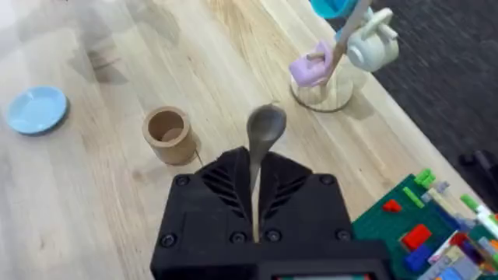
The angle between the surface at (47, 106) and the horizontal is 2°.
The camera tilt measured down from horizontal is 65°.
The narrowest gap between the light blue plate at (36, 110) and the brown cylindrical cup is 0.143 m.
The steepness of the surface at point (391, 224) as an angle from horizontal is 5°.
